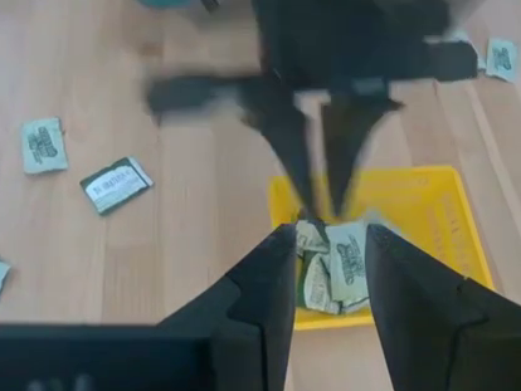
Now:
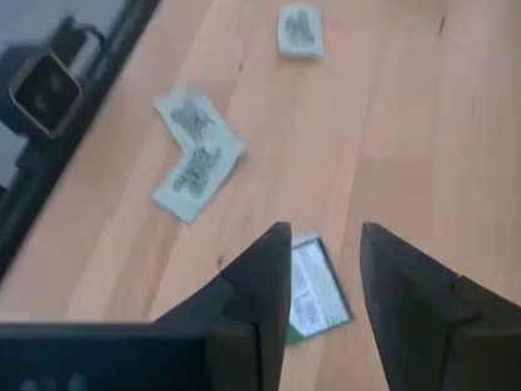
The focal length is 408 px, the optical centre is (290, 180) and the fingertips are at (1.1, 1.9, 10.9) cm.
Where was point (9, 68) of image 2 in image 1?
out of view
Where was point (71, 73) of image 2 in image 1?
out of view
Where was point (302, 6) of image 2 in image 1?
[42, 121]
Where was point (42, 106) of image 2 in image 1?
out of view
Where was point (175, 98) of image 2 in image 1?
out of view
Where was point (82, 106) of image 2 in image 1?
out of view
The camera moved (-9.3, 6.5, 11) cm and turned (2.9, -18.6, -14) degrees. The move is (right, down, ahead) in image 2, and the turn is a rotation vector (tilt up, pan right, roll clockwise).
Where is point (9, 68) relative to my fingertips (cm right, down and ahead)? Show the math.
In image 1: out of view, so can't triangulate
Depth by eye ~ 23.9 cm
Right of the camera ~ -16.7 cm
Down from the camera ~ -6.6 cm
Offset = (right, down, depth) - fingertips = (-16.7, -6.6, 23.9) - (1.1, 1.9, 10.9) = (-17.8, -8.5, 13.0) cm
Between the fingers? no
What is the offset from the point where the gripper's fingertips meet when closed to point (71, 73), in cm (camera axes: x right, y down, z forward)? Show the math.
In image 1: out of view, so can't triangulate
Depth by eye ~ 29.2 cm
Right of the camera = (x - centre x) * depth / focal length = (71 - 290) * 29.2 / 408 = -15.7 cm
Down from the camera = (y - centre y) * depth / focal length = (73 - 180) * 29.2 / 408 = -7.7 cm
Offset = (right, down, depth) - fingertips = (-15.7, -7.7, 29.2) - (1.1, 1.9, 10.9) = (-16.8, -9.6, 18.3) cm
Between the fingers? no
